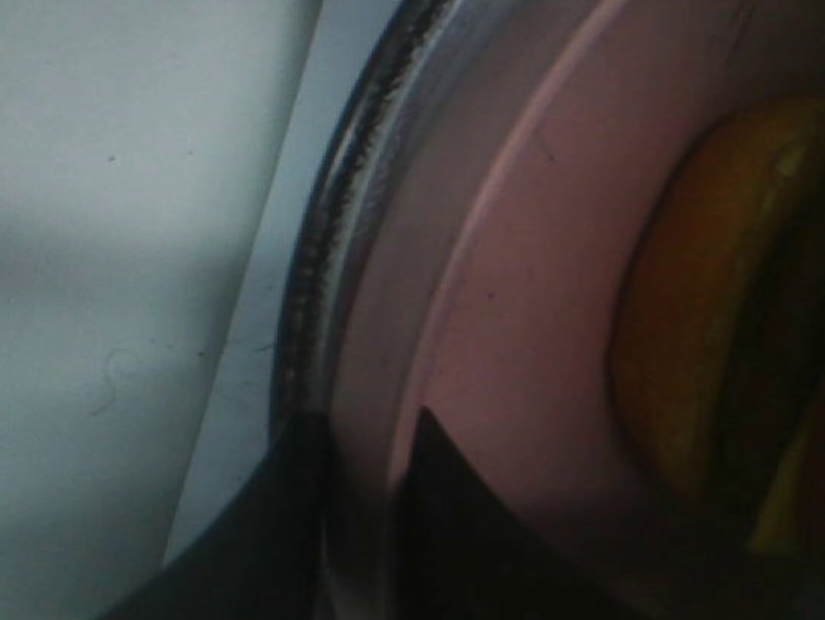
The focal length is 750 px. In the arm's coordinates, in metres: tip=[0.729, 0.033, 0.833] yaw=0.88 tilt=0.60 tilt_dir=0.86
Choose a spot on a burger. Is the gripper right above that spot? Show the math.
Burger: pixel (692, 344)
Spot straight below the gripper: (239, 361)
Gap right in the image ≈ 0.061 m
Gap up in the image ≈ 0.011 m
Image right, in the arm's axes = (cos(yaw), sin(yaw)) = (cos(0.88), sin(0.88)) = (0.637, 0.771)
Image up, in the arm's axes = (-sin(yaw), cos(yaw)) = (-0.771, 0.637)
Move = gap right * image right + gap up * image up = 0.061 * (0.637, 0.771) + 0.011 * (-0.771, 0.637) = (0.030, 0.054) m
Target = tip + move = (0.729, 0.033) + (0.030, 0.054) = (0.759, 0.087) m
Length of the move = sqrt(0.030^2 + 0.054^2) = 0.062 m
Lined up (within 0.02 m)? 0.062 >= 0.02, so no
